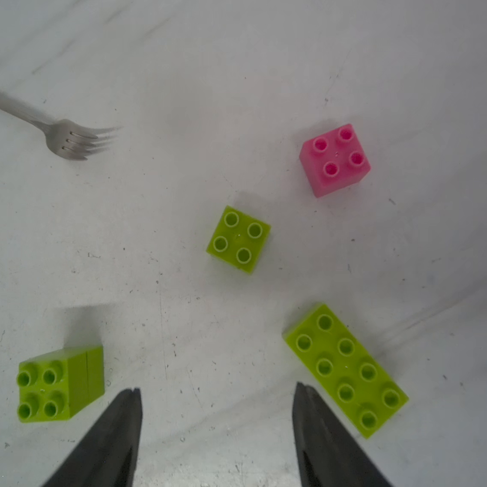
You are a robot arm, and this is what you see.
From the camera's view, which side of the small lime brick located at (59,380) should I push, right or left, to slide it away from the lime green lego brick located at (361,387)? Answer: Right.
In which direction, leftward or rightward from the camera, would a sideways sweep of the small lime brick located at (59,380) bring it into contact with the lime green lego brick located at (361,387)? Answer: Rightward.
